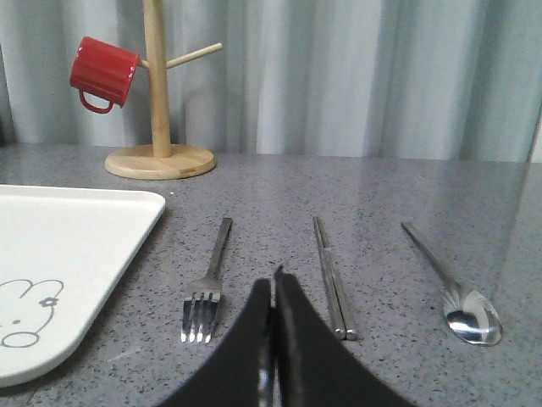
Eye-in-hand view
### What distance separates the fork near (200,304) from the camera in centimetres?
28.2 cm

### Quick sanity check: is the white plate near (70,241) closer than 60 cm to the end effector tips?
yes

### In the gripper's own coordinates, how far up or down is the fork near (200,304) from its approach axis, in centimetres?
down 9.8 cm

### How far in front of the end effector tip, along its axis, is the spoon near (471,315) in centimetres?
14.3 cm

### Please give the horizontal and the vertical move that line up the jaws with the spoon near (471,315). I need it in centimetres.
right 13.4 cm, then down 10.8 cm

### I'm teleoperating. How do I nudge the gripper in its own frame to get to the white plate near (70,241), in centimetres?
left 17.7 cm, then down 9.6 cm, then forward 22.9 cm

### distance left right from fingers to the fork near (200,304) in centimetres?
left 5.0 cm

